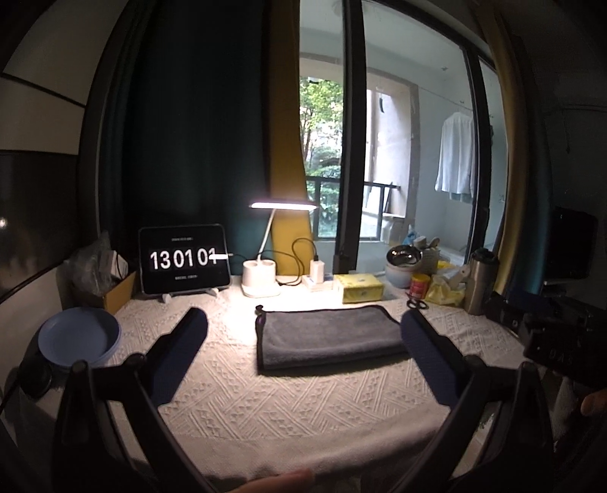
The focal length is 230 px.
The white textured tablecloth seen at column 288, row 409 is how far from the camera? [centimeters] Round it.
26
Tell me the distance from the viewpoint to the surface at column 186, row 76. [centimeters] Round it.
47
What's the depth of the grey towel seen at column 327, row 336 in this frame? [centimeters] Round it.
43
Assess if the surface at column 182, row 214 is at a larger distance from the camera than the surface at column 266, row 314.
Yes
